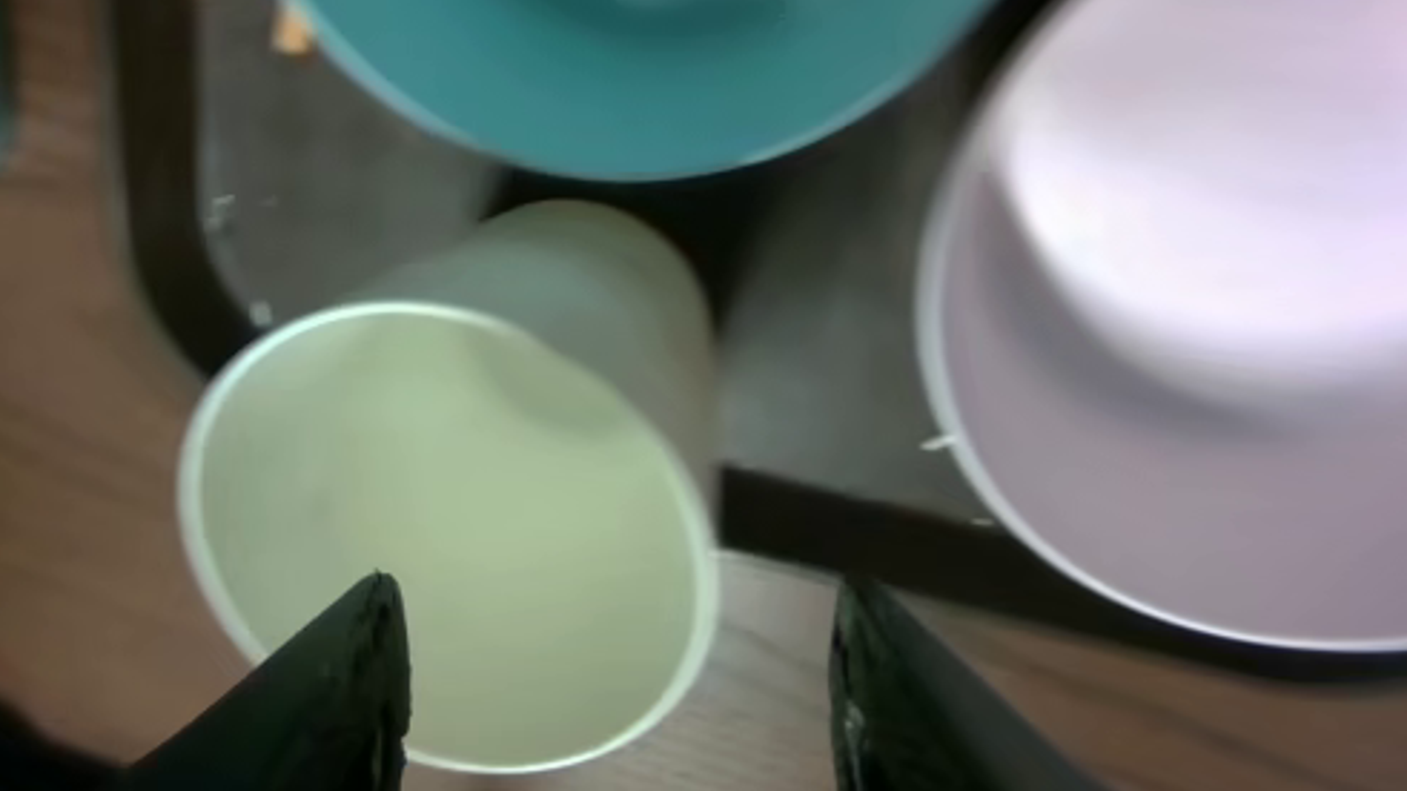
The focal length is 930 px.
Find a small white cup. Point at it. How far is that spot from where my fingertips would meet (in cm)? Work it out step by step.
Where the fingertips would meet: at (606, 658), depth ≈ 9.5 cm
Small white cup: at (454, 437), depth ≈ 17.3 cm
Ahead = object depth - fingertip depth = 17.3 - 9.5 = 7.8 cm
Right of the fingertips ≈ -2.8 cm
Down from the fingertips ≈ -1.2 cm
Total distance = √(ahead² + right² + down²) = √(7.8² + (-2.8)² + (-1.2)²) = 8.4 cm
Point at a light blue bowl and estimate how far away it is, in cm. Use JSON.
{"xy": [588, 87], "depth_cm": 15.7}
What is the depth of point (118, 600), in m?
0.269
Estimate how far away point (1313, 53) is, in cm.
14.8
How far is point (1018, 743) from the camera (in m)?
0.064
